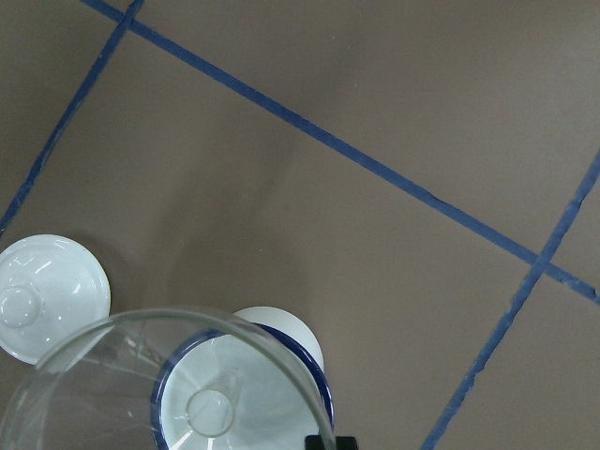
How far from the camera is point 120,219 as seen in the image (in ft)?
1.207

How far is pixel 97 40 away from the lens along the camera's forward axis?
1.218ft

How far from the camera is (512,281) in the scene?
34.7 cm

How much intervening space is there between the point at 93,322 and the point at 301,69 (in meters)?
0.267

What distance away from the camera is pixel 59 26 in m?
0.373

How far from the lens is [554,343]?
34.4 centimetres

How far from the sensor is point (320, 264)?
35.7cm

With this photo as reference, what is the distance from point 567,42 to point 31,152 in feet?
1.489

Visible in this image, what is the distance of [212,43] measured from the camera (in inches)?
14.37

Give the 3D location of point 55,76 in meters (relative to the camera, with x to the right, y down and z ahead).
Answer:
(-0.210, -0.129, 0.373)

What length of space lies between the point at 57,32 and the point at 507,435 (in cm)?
50.2

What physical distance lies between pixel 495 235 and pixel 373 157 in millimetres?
116

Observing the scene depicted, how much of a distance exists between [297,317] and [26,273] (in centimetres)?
22.6

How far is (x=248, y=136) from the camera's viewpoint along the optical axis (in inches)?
14.23

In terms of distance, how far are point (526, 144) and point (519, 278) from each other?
10.7cm

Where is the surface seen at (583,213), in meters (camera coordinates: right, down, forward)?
(0.224, -0.011, 0.343)

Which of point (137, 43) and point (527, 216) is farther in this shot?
point (137, 43)

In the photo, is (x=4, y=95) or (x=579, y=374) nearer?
(x=579, y=374)

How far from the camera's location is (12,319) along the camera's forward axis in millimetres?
354

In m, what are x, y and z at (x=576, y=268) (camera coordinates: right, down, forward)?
(0.218, 0.033, 0.343)
